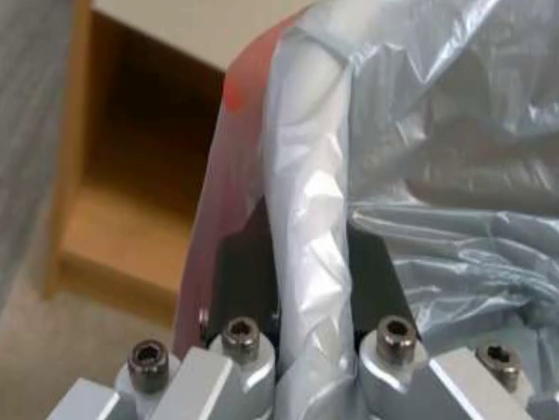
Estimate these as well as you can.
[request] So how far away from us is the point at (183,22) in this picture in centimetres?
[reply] Approx. 33.5 cm.
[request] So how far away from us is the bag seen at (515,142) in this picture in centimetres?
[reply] Approx. 16.5 cm.
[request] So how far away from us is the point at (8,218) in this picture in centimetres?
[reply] Approx. 52.1 cm.
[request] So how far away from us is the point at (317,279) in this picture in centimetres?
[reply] Approx. 9.3 cm.
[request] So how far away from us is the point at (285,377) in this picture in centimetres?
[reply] Approx. 8.9 cm.
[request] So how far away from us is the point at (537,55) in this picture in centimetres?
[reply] Approx. 14.8 cm.
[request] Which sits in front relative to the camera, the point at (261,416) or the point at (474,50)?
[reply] The point at (261,416).
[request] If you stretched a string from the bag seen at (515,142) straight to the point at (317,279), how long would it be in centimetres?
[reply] Approx. 10.7 cm.
